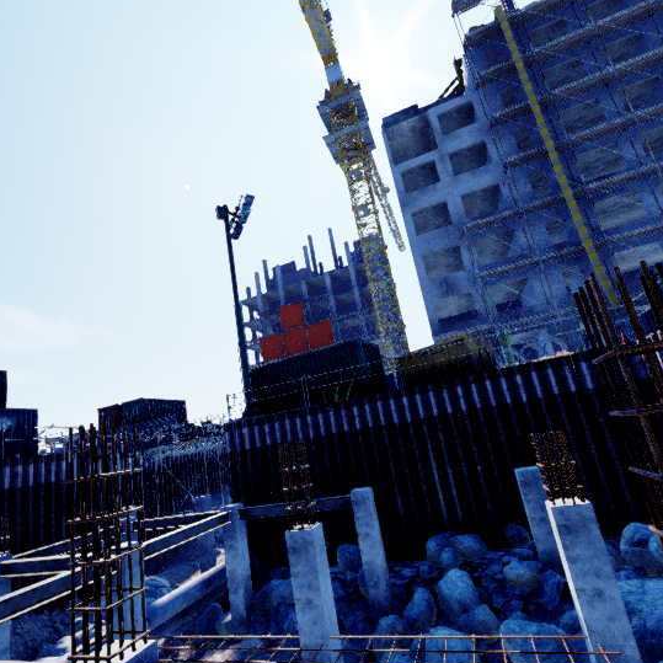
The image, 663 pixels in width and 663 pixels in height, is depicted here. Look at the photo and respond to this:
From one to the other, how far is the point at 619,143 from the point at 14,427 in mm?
42110

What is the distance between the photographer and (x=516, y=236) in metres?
30.9

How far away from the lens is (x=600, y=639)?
6.22 metres

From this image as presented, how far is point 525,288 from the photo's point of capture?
111 ft

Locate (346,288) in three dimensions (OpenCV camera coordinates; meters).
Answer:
(2.27, -6.93, 64.82)

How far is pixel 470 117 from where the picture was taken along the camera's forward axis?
3671cm

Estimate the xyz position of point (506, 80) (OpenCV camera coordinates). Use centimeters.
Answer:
(1407, -2030, 3352)

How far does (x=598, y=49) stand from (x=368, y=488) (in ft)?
123

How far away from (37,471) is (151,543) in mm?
10447

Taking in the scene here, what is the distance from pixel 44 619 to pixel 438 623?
15.8 meters

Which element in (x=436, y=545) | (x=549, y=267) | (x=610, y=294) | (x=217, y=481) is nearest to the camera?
(x=436, y=545)

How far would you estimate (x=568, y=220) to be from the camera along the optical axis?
1173 inches

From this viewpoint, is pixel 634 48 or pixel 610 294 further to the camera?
pixel 634 48

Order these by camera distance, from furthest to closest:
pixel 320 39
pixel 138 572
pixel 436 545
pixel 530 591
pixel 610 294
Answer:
1. pixel 320 39
2. pixel 610 294
3. pixel 436 545
4. pixel 530 591
5. pixel 138 572

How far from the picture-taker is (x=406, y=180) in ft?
121

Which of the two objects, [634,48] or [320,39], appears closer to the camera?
[634,48]

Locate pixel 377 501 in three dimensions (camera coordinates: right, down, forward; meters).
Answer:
(1.70, 6.44, 14.81)

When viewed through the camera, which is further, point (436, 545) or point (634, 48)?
point (634, 48)

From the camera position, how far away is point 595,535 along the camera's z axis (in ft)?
21.4

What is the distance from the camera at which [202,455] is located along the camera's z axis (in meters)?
33.9

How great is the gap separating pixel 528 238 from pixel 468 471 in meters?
22.5

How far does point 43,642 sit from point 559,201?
37.4 meters

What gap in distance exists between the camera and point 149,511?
2675 cm
